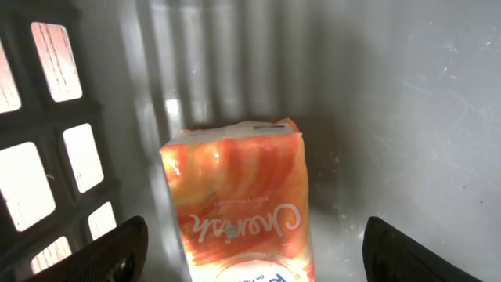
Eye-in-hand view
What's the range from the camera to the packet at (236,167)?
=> 8.6 cm
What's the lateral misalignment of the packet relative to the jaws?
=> 0.4 cm to the left
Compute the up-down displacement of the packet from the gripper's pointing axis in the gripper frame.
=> 2.7 cm up
